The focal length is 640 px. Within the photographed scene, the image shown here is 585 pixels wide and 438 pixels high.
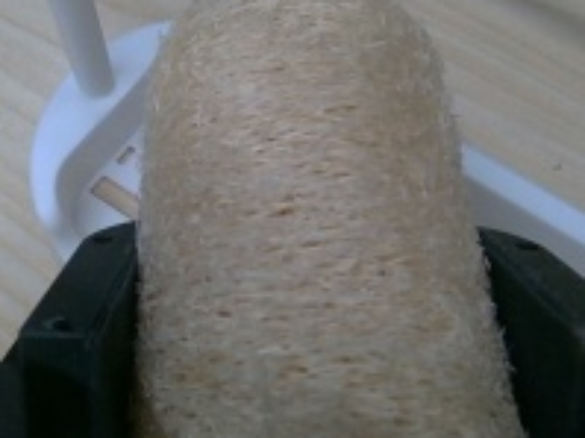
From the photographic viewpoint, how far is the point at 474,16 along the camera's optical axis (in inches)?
6.60

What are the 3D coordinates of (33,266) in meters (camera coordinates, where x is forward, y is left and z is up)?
(0.129, 0.054, -0.010)

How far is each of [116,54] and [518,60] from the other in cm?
9.8

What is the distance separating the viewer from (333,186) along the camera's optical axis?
0.063m

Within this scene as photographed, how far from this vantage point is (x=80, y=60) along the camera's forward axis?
0.119 m

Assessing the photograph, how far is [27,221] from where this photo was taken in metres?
0.133

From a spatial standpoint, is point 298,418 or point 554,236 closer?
point 298,418

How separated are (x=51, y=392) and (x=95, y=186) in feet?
0.249

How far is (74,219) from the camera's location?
126mm

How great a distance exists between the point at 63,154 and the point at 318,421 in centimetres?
8.7

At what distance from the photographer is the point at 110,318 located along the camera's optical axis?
0.226 ft

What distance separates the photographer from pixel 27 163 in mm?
138

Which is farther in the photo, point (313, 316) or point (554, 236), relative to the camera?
point (554, 236)

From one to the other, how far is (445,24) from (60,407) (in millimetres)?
137

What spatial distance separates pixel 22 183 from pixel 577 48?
0.139m

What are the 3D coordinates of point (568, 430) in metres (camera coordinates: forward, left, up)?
(0.068, -0.029, -0.022)

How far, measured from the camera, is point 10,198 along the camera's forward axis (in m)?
0.135

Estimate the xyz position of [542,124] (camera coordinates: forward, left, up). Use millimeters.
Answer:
(156, -59, 22)

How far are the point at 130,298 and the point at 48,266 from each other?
61 mm

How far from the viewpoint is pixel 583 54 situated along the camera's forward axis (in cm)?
16.5
